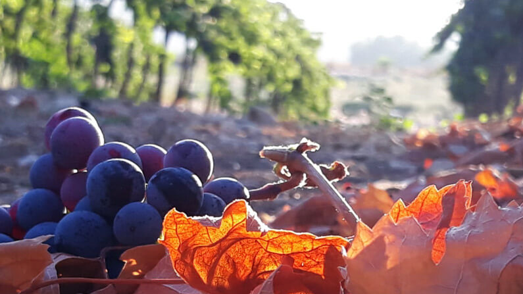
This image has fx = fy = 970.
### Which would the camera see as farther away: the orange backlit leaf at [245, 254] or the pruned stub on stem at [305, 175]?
pruned stub on stem

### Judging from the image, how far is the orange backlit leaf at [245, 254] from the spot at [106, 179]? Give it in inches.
2.8

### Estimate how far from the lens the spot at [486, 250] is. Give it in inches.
9.4

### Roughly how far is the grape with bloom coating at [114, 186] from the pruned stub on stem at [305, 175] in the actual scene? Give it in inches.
2.4

